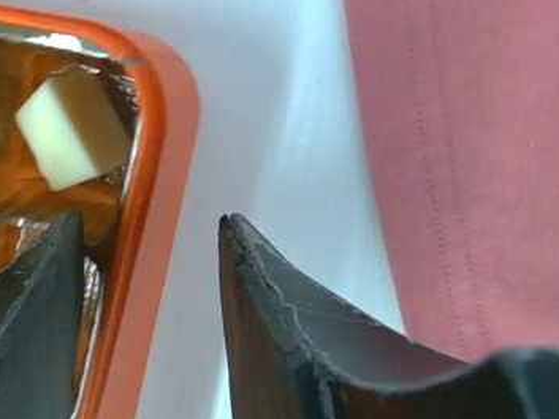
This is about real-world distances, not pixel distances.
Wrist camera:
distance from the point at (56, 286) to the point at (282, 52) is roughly 0.11 m
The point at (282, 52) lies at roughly 0.19 m from the camera.
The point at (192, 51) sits 0.19 m from the camera.
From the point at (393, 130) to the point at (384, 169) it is 0.01 m.
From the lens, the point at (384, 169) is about 0.19 m away.
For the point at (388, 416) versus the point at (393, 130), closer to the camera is the point at (388, 416).
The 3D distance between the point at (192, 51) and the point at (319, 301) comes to 0.11 m.
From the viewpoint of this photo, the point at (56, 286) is 0.10 m away.
